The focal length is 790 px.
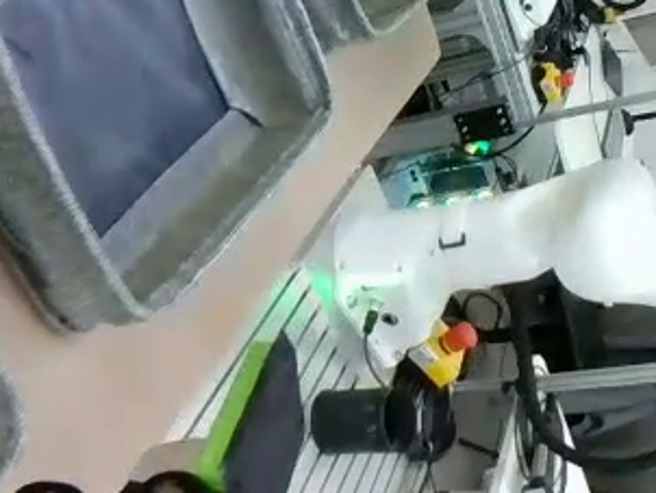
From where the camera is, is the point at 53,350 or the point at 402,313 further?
the point at 402,313

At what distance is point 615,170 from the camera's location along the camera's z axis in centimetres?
85.5

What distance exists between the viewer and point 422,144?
83.00 inches

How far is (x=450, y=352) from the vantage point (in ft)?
3.566

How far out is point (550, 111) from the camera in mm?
1954

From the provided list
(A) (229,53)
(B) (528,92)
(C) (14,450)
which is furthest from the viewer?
(B) (528,92)

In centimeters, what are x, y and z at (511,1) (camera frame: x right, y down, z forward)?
(43.9, -59.9, 182.4)

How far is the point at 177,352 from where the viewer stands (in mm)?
543

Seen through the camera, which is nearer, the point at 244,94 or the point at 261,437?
the point at 261,437

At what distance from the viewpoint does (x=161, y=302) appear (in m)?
0.433

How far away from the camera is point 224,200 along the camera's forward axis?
555 millimetres

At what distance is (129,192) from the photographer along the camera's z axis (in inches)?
20.33

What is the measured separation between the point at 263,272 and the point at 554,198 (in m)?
0.401

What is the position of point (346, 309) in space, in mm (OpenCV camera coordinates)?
(22, 78, 977)

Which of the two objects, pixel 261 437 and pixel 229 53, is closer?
pixel 261 437

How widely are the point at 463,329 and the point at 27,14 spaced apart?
775 mm

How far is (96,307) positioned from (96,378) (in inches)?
2.92

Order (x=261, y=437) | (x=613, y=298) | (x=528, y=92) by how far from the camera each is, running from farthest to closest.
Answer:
(x=528, y=92), (x=613, y=298), (x=261, y=437)

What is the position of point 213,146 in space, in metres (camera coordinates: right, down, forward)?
(-0.088, -0.074, 0.593)

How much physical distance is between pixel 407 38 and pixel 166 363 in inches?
22.49

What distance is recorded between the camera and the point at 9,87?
1.139ft

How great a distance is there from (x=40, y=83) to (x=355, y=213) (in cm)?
60.4

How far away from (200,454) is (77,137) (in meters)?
0.398
